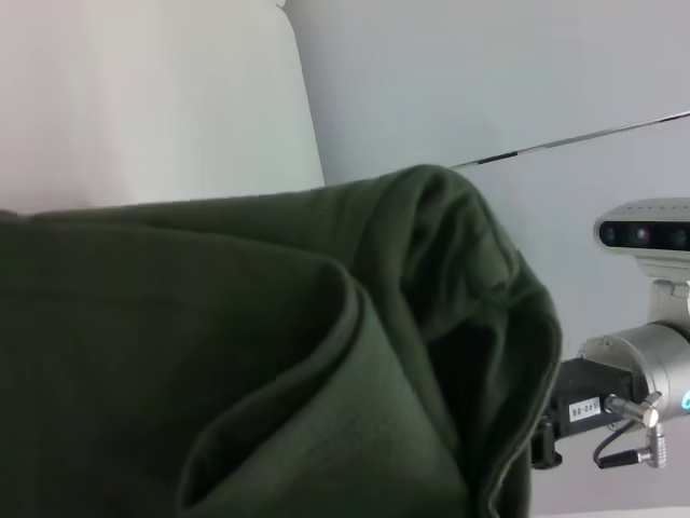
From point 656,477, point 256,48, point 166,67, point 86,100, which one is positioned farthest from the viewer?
point 656,477

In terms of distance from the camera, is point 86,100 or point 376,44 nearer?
point 86,100

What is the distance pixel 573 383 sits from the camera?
34.8 centimetres

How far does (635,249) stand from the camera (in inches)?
15.18

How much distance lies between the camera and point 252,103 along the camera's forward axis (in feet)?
1.879

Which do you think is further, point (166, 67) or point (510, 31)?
point (510, 31)

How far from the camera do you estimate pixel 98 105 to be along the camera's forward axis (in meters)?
0.369

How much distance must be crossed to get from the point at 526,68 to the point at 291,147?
0.823 feet

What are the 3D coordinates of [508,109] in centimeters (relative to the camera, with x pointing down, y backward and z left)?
(-15.8, -67.7, -17.5)

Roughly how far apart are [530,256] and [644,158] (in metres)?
0.142

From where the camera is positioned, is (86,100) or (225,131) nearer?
(86,100)

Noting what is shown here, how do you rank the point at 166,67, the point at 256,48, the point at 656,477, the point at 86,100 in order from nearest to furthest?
the point at 86,100, the point at 166,67, the point at 256,48, the point at 656,477

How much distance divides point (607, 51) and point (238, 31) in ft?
1.159

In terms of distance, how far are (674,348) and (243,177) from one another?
0.327m

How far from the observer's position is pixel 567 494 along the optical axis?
72.5cm

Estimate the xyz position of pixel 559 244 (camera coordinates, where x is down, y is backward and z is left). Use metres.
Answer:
(-0.019, -0.678, -0.227)

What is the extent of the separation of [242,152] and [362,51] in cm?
25.6

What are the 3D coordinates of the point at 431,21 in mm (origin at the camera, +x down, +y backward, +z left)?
(-253, -691, -98)

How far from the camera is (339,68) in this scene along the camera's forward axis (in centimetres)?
72.8

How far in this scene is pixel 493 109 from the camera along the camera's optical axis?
68.2 cm

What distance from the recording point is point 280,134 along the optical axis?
61.9 centimetres

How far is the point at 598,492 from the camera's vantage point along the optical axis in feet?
2.340

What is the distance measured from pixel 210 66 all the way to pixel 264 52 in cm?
12.3
